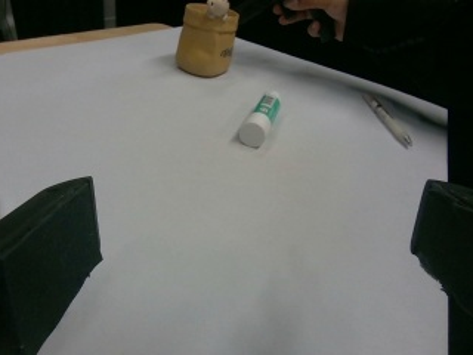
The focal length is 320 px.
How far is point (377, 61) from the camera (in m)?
0.449
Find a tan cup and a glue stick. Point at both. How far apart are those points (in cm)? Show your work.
Tan cup: at (207, 33), depth ≈ 40.7 cm
Glue stick: at (253, 130), depth ≈ 30.0 cm
Offset across the image ≈ 14.8 cm
Depth offset = 40.7 − 30.0 = 10.7 cm
Total distance = √(offset across the image² + depth offset²) = √(14.8² + 10.7²) = 18.3 cm
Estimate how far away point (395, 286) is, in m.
0.203
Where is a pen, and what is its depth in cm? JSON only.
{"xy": [399, 135], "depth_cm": 38.9}
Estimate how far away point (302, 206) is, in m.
0.251
